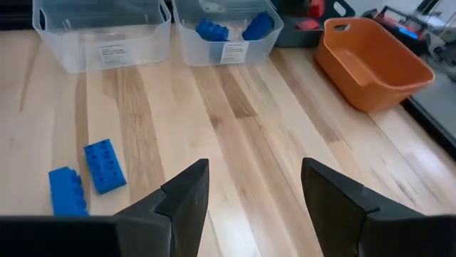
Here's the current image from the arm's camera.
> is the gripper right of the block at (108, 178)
Yep
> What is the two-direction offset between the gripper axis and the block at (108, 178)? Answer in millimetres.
160 mm to the left, 95 mm down
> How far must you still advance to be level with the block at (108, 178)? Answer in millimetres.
About 142 mm
